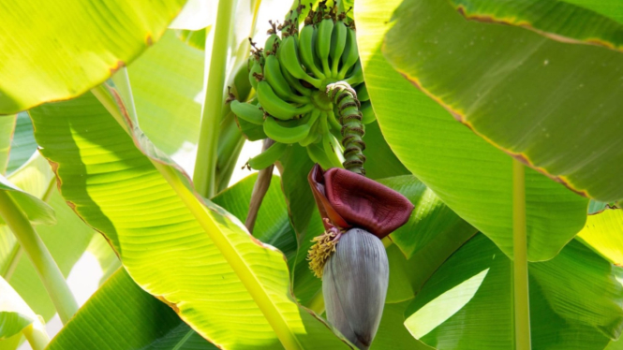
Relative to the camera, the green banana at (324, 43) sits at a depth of 2.00 m.
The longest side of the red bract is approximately 0.18 m.
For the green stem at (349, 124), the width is 0.04 m.
